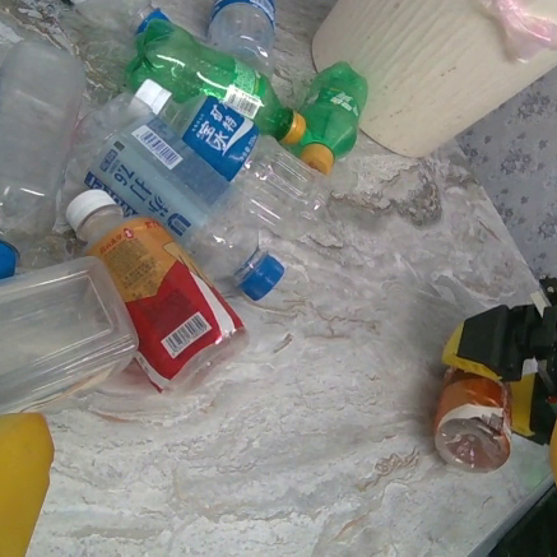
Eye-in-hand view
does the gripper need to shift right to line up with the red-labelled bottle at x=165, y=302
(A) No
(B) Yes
(A) No
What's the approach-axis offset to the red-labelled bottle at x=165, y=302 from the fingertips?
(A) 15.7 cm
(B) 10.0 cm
(A) 15.7 cm
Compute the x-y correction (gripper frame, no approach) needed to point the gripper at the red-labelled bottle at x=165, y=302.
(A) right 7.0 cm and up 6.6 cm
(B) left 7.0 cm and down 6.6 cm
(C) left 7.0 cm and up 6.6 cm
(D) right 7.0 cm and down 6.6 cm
(B) left 7.0 cm and down 6.6 cm
